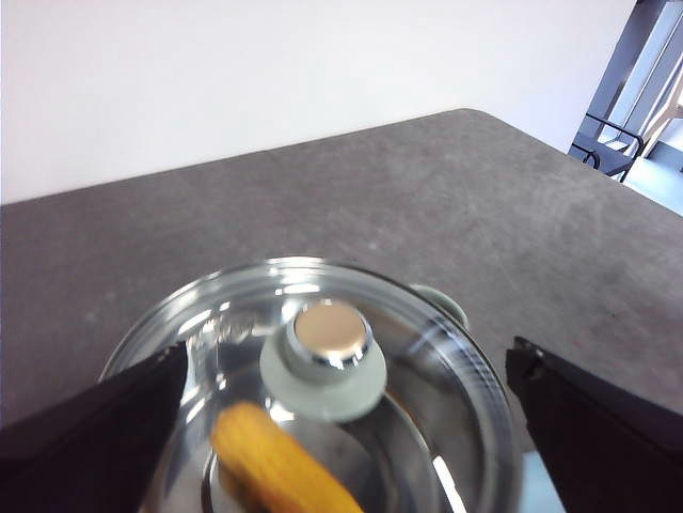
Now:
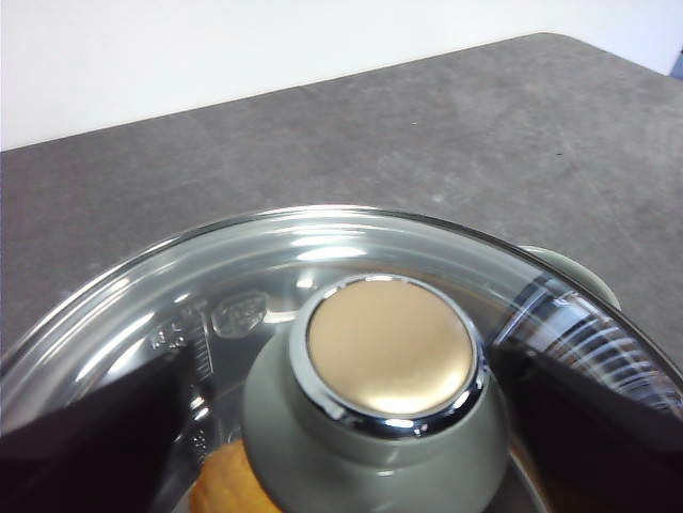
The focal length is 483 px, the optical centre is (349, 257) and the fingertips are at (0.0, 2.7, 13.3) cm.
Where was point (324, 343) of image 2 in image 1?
[303, 331]
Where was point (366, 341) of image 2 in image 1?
[321, 330]
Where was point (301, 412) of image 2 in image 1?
[291, 363]
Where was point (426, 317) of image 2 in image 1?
[347, 320]
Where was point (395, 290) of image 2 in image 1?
[335, 308]
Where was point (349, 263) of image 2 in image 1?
[313, 295]
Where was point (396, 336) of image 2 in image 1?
[334, 328]
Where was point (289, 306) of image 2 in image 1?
[272, 322]
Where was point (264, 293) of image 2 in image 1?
[254, 314]
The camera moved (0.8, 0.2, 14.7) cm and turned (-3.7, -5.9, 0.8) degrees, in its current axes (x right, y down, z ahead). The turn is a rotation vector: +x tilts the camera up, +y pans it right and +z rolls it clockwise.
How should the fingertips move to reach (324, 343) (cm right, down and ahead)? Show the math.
Same point in image 1: (303, 331)
Lens distortion: small
Without the rotation = (303, 331) rotated by (3.7, 5.9, -0.8) degrees = (354, 299)
Shift in y = 299 - 343 = -44 px
Pixels from centre = 299 - 257 = 42 px
Depth = (focal length * move down - pixels from centre * move ahead) / shift = (483 * 0.2 - 42 * 14.7) / (-44) = (96.6 - 617.4) / (-44) = -520.8 / (-44) = 11.8 cm
Right of the camera = (x - centre x) * depth / focal length = (324 - 349) * 11.8 / 483 = -0.6 cm
Down from the camera = (y - centre y) * depth / focal length = (343 - 257) * 11.8 / 483 = 2.1 cm
From the fingertips = (right, down, depth) - fingertips = (-0.6, 2.1, 11.8) - (0.0, 2.7, 13.3) = (-0.6, -0.6, -1.5) cm
Between the fingers? maybe
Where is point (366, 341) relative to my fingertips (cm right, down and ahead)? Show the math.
Same point in image 1: (321, 330)
Lens distortion: small
Without the rotation = (321, 330) rotated by (3.7, 5.9, -0.8) degrees = (372, 298)
Shift in y = 298 - 341 = -43 px
Pixels from centre = 298 - 257 = 41 px
Depth = (focal length * move down - pixels from centre * move ahead) / shift = (483 * 0.2 - 41 * 14.7) / (-43) = (96.6 - 602.7) / (-43) = -506.1 / (-43) = 11.8 cm
Right of the camera = (x - centre x) * depth / focal length = (366 - 349) * 11.8 / 483 = 0.4 cm
Down from the camera = (y - centre y) * depth / focal length = (341 - 257) * 11.8 / 483 = 2.1 cm
From the fingertips = (right, down, depth) - fingertips = (0.4, 2.1, 11.8) - (0.0, 2.7, 13.3) = (0.4, -0.6, -1.5) cm
Between the fingers? maybe
